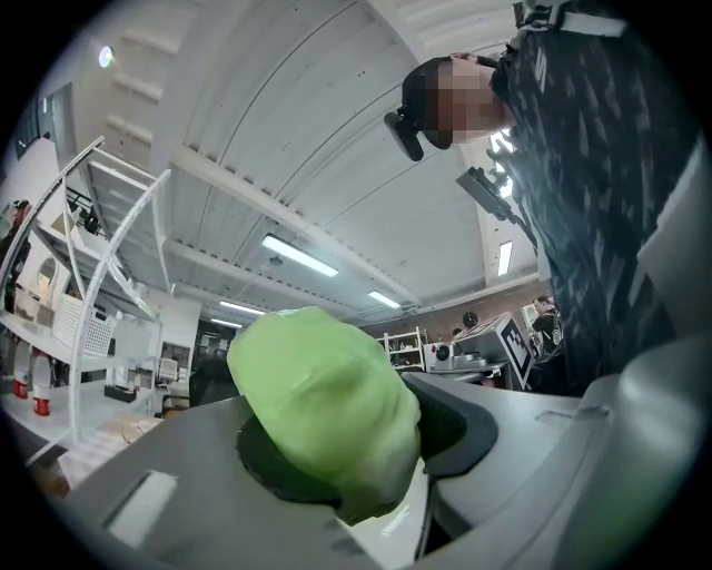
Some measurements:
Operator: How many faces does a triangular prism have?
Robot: A triangular prism has five faces.
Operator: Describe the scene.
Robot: A pale green, rounded object sits close to the camera between dark pads on a grey device, seen through a fisheye lens. A person in a dark patterned top and a cap leans in from the right. Behind them is a workshop-like room with white shelves, strip lights and a pale panelled ceiling.
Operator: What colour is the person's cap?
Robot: Black
Operator: From the camera, how far is the surface at (412, 257)? Tell me briefly.
Robot: Somewhere near 2.95 m.
Operator: From the camera, how far is the surface at (236, 220)? Tell me briefly.
Robot: 1.93 m.
Operator: i need the depth for the vegetable at (324, 406)
Tell me briefly.
Robot: Depth: 0.06 m.
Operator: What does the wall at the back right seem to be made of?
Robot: Brick
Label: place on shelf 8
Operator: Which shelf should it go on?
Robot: Shelf 8
Operator: How much more depth does the surface at (488, 281) have than the surface at (324, 159)? Tell me briefly.
Robot: 2.25 m farther.
